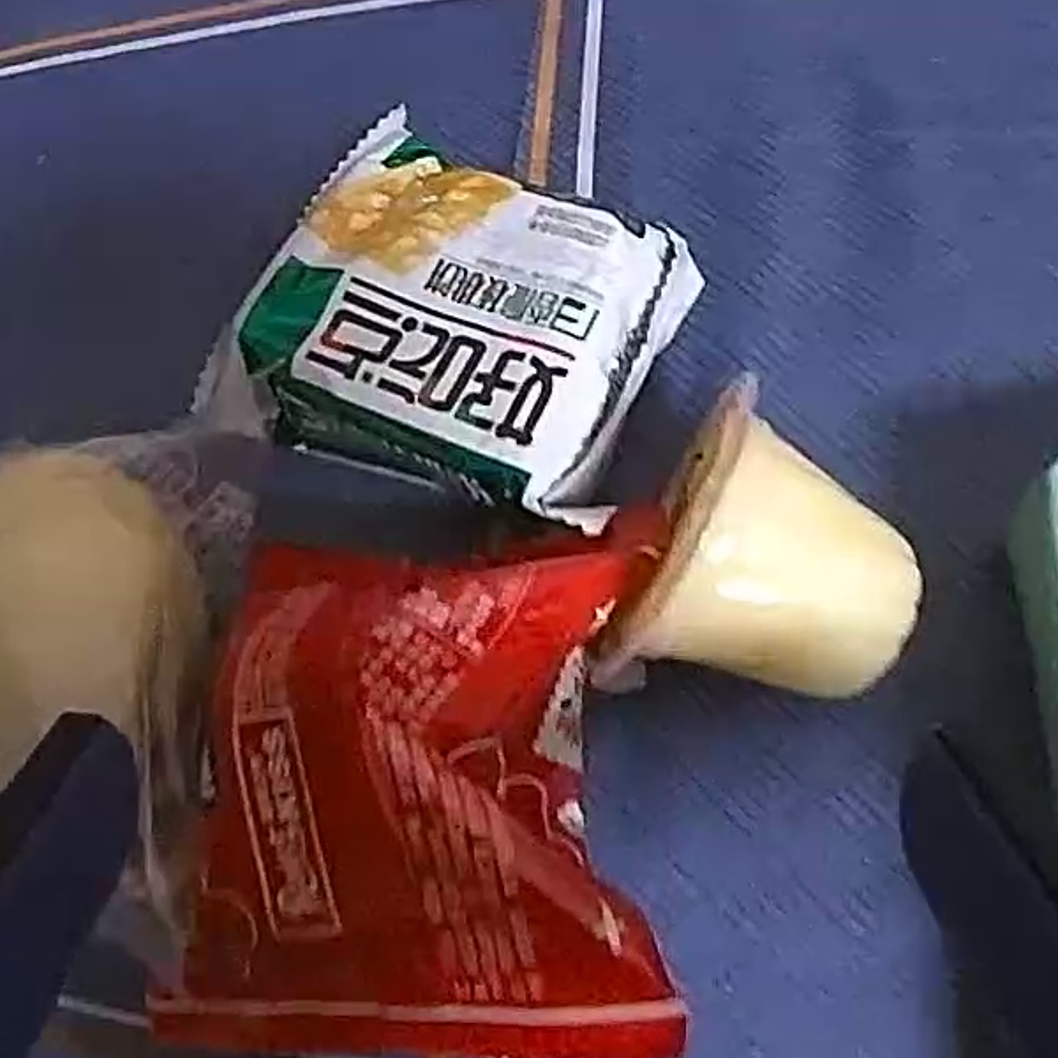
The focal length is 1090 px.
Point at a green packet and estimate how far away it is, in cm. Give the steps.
Location: (455, 323)
Endpoints: (391, 468), (519, 181)
Size in the image = sqrt((519 - 391)^2 + (468 - 181)^2) = 314 px
Real size ≈ 5.3 cm
Depth = focal length * real size / size in the image = 1090 * 5.3 / 314 = 18.4 cm
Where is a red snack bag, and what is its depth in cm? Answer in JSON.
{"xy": [397, 889], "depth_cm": 11.6}
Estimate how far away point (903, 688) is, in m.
0.157
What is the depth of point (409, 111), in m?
0.229
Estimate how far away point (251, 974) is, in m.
0.120
